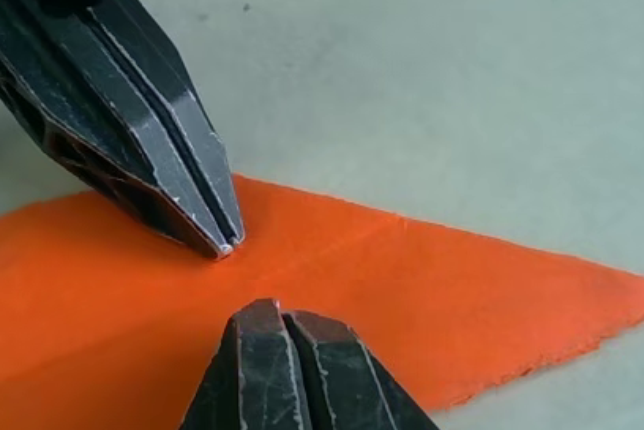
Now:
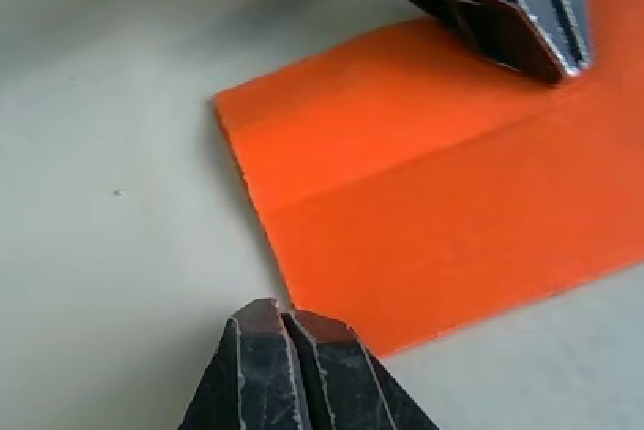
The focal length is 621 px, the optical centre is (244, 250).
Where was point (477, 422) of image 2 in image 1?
out of view
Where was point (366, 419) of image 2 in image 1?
on the gripper
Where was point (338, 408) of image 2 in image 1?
on the gripper
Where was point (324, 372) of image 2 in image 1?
on the gripper
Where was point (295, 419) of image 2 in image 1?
on the gripper
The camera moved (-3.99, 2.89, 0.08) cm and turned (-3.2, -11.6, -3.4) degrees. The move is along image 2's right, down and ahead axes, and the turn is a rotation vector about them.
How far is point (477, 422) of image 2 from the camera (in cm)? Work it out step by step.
Match in image 1: out of view, so can't triangulate
Estimated depth ≈ 9.1 cm
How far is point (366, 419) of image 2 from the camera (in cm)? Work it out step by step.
Match in image 1: it moves with the camera, so can't triangulate
Estimated depth ≈ 6.5 cm
